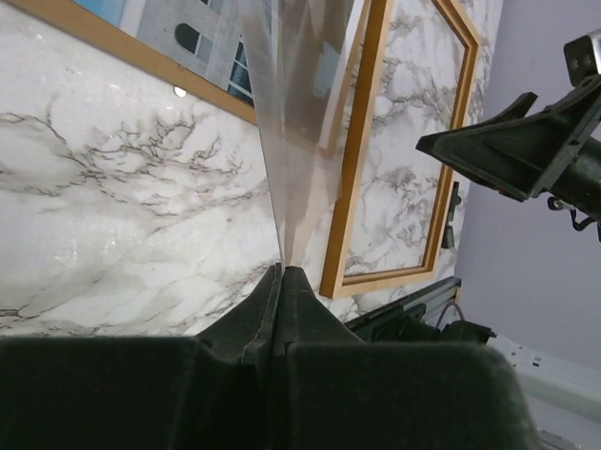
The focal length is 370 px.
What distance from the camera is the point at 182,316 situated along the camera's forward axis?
11.97 inches

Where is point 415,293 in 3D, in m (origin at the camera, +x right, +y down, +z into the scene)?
(0.216, 0.129, 0.696)

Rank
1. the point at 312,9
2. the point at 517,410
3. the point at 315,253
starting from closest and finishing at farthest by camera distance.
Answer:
the point at 517,410 < the point at 312,9 < the point at 315,253

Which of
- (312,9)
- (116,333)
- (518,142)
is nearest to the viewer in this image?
(116,333)

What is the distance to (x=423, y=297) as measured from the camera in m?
0.72

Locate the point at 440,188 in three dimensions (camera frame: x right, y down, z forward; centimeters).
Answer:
(25.7, -6.6, 68.2)

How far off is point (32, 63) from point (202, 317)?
21.4cm

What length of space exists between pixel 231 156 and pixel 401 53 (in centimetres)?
31.1

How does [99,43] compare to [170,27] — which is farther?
[170,27]

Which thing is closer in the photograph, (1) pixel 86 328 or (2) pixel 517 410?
(2) pixel 517 410

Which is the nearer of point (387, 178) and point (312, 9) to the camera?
point (312, 9)

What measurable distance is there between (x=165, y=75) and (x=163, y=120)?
0.097 ft

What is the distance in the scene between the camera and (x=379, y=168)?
0.50m

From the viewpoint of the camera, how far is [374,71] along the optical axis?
0.42 m

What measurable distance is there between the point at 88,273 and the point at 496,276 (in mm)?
825

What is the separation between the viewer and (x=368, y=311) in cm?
55.9

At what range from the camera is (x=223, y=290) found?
332mm

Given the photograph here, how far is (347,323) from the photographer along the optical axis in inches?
20.23

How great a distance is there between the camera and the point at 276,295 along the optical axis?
0.11m

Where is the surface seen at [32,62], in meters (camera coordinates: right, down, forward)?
(-0.143, -0.087, 0.199)

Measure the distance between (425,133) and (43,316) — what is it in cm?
55.2

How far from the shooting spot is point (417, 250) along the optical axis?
0.66 m

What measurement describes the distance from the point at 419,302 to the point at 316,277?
0.35m
